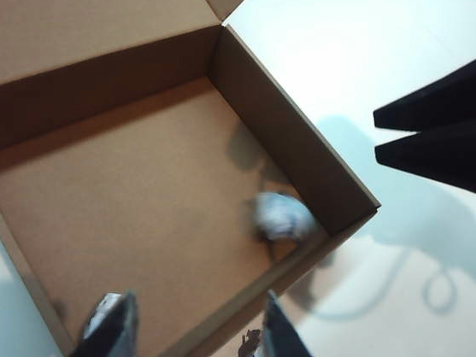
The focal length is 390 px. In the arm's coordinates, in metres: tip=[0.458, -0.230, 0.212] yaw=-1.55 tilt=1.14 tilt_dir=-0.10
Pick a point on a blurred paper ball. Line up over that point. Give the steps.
Blurred paper ball: at (281, 219)
Spot straight below the gripper: below the picture
Gap right in the picture ≈ 0.076 m
Gap up in the picture ≈ 0.095 m
Picture right, in the arm's axes = (cos(yaw), sin(yaw)) = (cos(-1.55), sin(-1.55)) = (0.021, -1.000)
Picture up, in the arm's axes = (-sin(yaw), cos(yaw)) = (1.000, 0.021)
Move = gap right × picture right + gap up × picture up = 0.076 × (0.021, -1.000) + 0.095 × (1.000, 0.021) = (0.097, -0.074) m
Target = tip + move = (0.458, -0.230) + (0.097, -0.074) = (0.555, -0.304) m
Length of the move = √(0.097² + (-0.074)²) = 0.122 m
Lined up to begin with (within 0.02 m)? 0.122 ≥ 0.02, so no
